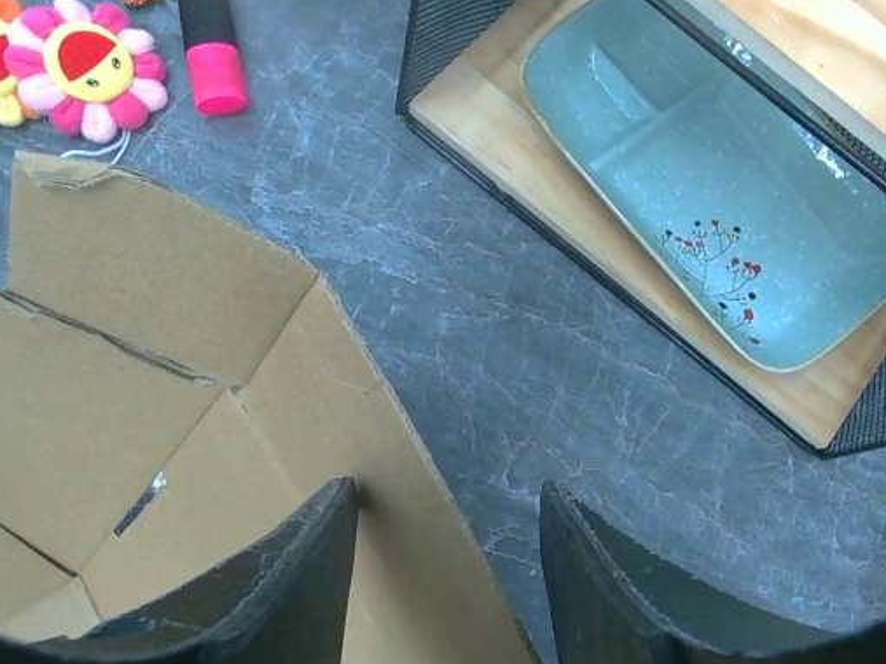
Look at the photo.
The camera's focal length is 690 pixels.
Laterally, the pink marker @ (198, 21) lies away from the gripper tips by 131 millimeters to the left.
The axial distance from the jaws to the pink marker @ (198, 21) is 302 millimeters.
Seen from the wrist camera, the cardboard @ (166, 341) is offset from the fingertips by 72 millimeters to the left.
